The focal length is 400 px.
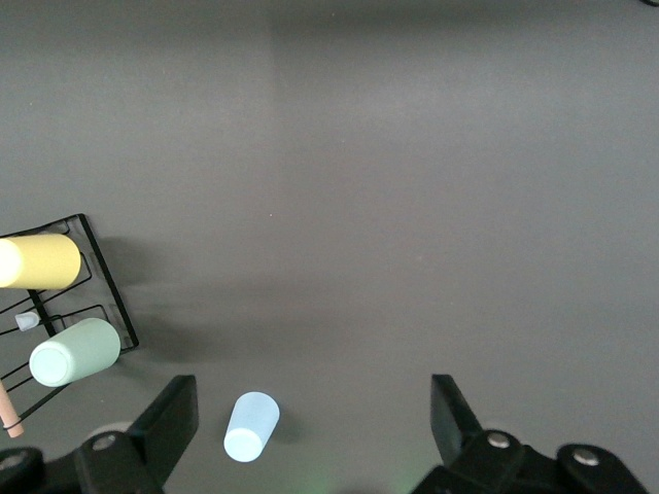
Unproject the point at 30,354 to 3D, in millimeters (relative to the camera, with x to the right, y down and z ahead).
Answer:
(-504, 177, 658)

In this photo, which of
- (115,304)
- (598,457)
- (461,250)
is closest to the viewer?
(598,457)

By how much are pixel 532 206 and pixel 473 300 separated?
0.16 meters

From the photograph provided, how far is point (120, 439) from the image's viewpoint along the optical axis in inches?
4.23

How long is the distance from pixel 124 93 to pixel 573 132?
2.059 ft

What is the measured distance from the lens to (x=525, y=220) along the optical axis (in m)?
0.57

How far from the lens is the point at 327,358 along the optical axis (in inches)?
24.90

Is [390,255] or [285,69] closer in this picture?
[285,69]

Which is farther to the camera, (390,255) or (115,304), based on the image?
(115,304)

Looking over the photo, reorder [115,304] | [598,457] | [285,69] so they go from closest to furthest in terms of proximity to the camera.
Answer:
1. [598,457]
2. [285,69]
3. [115,304]

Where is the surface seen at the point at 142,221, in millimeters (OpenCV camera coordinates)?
(-286, -40, 599)

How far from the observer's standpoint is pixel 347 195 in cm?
57.5

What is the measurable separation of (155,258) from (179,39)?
316 mm

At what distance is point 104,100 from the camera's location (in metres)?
0.56

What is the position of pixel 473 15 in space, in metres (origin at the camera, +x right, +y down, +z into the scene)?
(0.184, -0.305, 0.517)

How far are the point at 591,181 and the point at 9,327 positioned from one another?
92.7 centimetres

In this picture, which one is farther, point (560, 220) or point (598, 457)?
point (560, 220)

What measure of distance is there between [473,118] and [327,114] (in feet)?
0.65

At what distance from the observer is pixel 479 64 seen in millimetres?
529

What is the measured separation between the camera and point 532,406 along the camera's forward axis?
633mm

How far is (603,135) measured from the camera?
0.54 meters

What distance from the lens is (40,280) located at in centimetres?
49.2

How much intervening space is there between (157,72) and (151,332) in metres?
0.39
